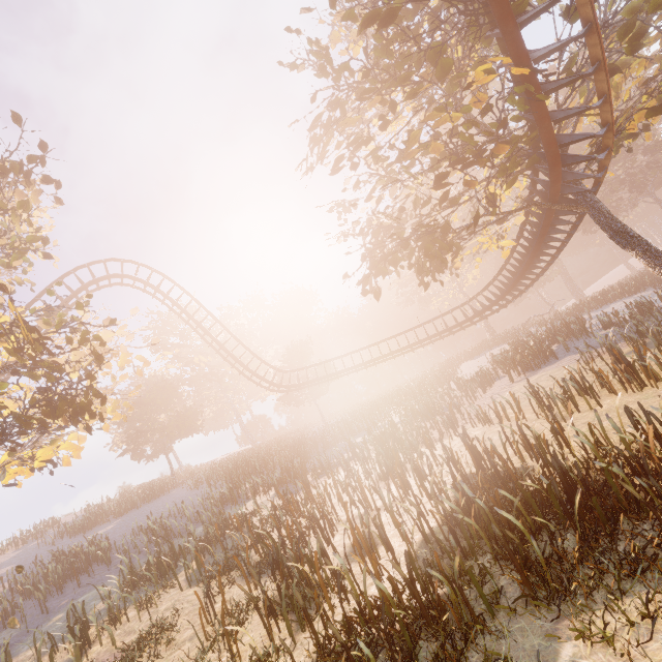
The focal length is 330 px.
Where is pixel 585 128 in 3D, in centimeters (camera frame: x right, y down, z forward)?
(3681, -2919, 4778)

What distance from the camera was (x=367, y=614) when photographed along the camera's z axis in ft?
18.1

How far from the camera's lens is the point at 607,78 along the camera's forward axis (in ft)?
27.2

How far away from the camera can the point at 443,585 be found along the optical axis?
546cm

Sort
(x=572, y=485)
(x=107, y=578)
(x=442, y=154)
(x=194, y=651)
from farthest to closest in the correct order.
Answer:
(x=107, y=578), (x=442, y=154), (x=194, y=651), (x=572, y=485)

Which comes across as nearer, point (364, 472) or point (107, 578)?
point (364, 472)

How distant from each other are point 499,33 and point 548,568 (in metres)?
11.6

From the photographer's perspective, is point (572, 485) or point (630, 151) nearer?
point (572, 485)

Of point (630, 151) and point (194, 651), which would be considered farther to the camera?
point (630, 151)

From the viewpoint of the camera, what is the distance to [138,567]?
14359 mm

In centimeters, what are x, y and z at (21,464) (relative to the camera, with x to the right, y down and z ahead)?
(-1148, 496, 1227)

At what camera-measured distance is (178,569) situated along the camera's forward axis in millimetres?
12508

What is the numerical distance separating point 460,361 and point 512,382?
24232mm

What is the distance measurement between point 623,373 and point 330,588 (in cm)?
984

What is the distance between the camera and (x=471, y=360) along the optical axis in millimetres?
39656

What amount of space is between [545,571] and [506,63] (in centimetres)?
1075

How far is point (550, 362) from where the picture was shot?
58.8 feet

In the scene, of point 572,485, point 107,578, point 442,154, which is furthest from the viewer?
point 107,578

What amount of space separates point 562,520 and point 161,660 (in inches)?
351

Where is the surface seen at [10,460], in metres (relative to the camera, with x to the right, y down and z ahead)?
(-11.32, 4.59, 11.70)

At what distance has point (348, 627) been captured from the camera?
5590mm

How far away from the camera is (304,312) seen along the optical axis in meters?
76.4

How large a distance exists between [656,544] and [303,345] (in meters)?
39.1
